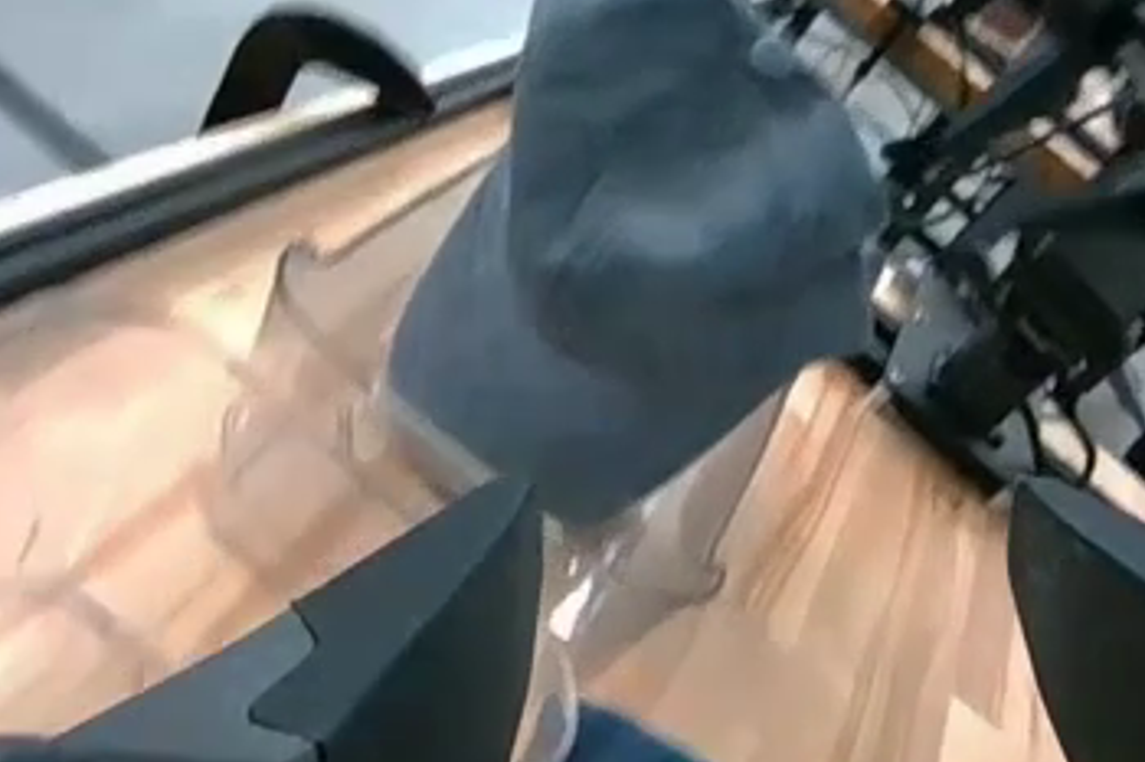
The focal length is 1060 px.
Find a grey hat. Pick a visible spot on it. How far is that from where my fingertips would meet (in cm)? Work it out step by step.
Where the fingertips would meet: pixel (799, 534), depth ≈ 11.0 cm
Grey hat: pixel (646, 276), depth ≈ 38.4 cm
Ahead = object depth - fingertip depth = 38.4 - 11.0 = 27.4 cm
Right of the fingertips ≈ -3.0 cm
Down from the fingertips ≈ -4.5 cm
Total distance = √(ahead² + right² + down²) = √(27.4² + (-3.0)² + (-4.5)²) = 27.9 cm
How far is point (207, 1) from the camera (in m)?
2.084
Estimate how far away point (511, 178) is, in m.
0.404
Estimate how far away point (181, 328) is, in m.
0.408
